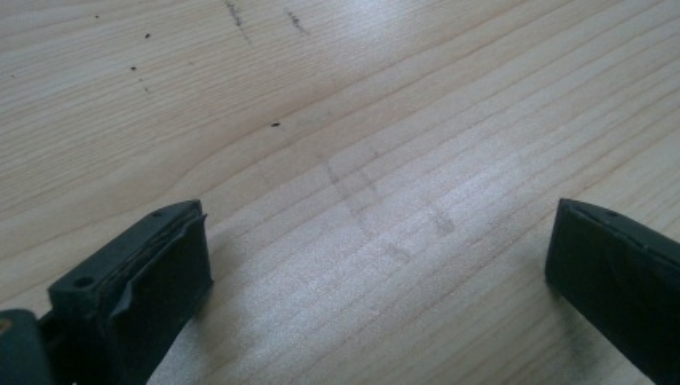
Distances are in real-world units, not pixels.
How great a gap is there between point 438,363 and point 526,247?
42mm

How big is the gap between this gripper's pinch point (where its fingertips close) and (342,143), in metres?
0.026

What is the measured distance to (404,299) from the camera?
0.314 ft

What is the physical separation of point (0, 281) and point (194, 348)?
0.202 feet

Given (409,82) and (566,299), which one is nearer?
(566,299)

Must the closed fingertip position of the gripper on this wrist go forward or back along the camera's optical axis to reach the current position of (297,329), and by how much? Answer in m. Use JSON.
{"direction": "back", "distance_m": 0.021}

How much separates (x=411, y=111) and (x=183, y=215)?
0.272 ft

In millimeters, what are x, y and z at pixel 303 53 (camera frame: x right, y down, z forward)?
(-14, -54, 136)

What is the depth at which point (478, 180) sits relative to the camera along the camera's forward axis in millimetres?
111

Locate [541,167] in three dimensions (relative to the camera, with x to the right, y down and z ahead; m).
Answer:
(0.066, -0.008, 0.113)

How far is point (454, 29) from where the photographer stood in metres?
0.141

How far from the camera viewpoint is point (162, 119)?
0.123 metres

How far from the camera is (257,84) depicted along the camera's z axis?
12.9cm

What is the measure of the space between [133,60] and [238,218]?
8.3 cm

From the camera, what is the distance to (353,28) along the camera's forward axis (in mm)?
142

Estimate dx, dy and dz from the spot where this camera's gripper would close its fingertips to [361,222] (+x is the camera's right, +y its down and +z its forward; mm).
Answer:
(-3, 1, -8)

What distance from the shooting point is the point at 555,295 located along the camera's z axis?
0.314 feet

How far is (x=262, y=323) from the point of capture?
9.3 cm

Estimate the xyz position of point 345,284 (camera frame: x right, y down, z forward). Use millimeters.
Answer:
(1, 26, 97)

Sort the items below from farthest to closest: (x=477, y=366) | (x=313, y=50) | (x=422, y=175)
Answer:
(x=313, y=50) > (x=422, y=175) > (x=477, y=366)

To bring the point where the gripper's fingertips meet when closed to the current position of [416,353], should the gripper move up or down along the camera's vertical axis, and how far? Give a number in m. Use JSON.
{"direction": "down", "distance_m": 0.034}

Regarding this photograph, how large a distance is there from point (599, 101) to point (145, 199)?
0.526 ft

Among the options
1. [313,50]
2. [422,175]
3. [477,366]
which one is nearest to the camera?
[477,366]

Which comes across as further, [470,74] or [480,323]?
[470,74]

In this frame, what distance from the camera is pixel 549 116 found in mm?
122

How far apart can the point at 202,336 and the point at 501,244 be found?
0.287 feet

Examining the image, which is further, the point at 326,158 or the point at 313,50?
the point at 313,50
